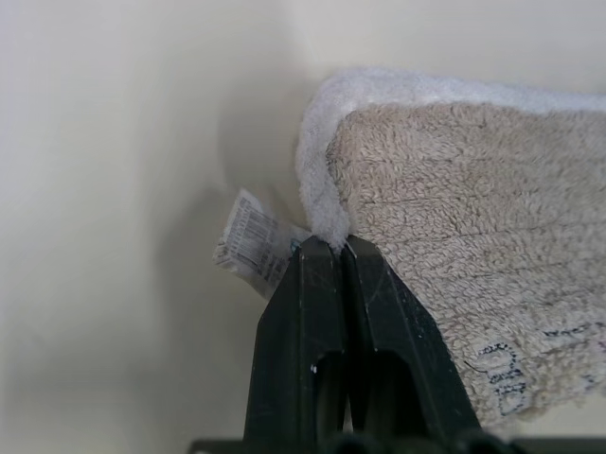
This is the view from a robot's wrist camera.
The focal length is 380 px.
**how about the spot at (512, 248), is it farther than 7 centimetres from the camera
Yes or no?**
yes

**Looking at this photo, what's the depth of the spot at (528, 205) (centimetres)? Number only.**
11.0

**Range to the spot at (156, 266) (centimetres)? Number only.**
9.5

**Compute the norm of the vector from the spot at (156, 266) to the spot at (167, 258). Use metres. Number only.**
0.003

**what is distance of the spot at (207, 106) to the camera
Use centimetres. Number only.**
10.9

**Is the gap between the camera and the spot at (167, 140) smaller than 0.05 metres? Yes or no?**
no

